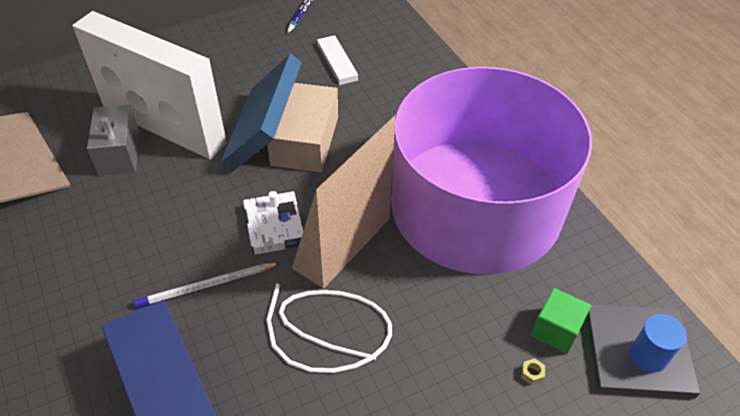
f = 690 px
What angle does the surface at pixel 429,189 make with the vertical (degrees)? Roughly 0 deg.
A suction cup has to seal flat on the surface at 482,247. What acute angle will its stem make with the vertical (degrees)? Roughly 89 deg.
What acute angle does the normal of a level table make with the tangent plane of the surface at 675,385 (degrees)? Roughly 90 deg.
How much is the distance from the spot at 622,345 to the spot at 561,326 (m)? Roughly 0.07 metres.
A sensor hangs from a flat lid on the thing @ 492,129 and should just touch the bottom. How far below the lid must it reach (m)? Roughly 0.11 metres.
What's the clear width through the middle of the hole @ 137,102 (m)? Roughly 0.03 metres.
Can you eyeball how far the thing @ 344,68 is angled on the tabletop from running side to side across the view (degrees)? Roughly 68 deg.
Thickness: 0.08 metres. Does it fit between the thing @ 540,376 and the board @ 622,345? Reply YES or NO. NO.
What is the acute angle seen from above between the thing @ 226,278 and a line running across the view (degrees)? Roughly 20 deg.
